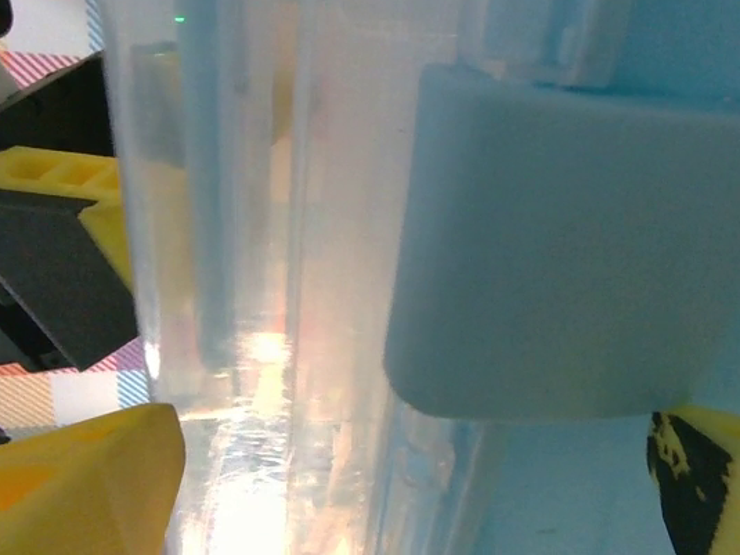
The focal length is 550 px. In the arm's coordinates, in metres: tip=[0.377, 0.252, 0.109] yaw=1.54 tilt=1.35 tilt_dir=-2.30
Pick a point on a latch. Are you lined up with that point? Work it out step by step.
Latch: at (592, 251)
Where the gripper would land if lowered vertically: (560, 421)
Error right in the picture ≈ 0.031 m
Error up in the picture ≈ 0.026 m
Picture right, in the arm's axes = (cos(yaw), sin(yaw)) = (cos(1.54), sin(1.54)) = (0.031, 1.000)
Picture up, in the arm's axes = (-sin(yaw), cos(yaw)) = (-1.000, 0.031)
Move = error right × picture right + error up × picture up = 0.031 × (0.031, 1.000) + 0.026 × (-1.000, 0.031) = (-0.025, 0.032) m
New position = tip + move = (0.377, 0.252) + (-0.025, 0.032) = (0.352, 0.284) m
Distance to move = √((-0.025)² + 0.032²) = 0.041 m
Lined up (within 0.02 m)? 0.041 ≥ 0.02, so no
